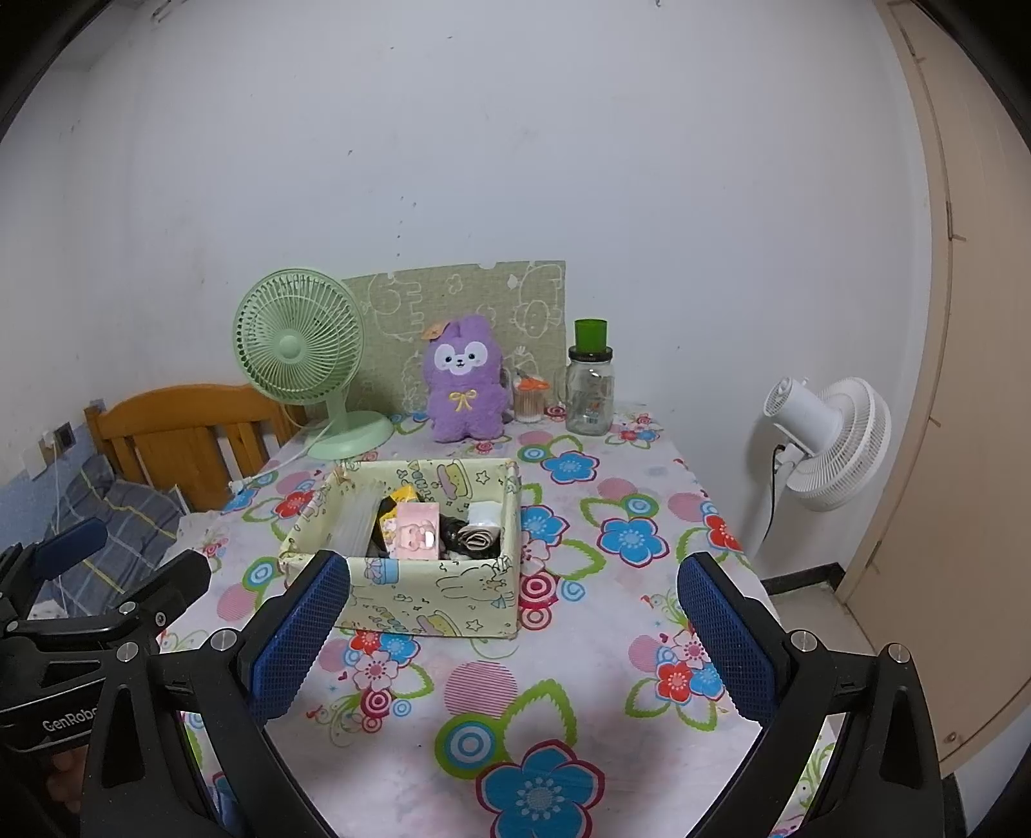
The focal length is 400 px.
For the purple plush bunny versus the pale yellow fabric box at 470,597 in the camera frame, the vertical direction is up.
Horizontal move in the image needed to bring the pale yellow fabric box at 470,597 to the white floor fan at 839,432: right.
The green desk fan at 298,330, compared to the purple plush bunny, appears on the left side in the image.
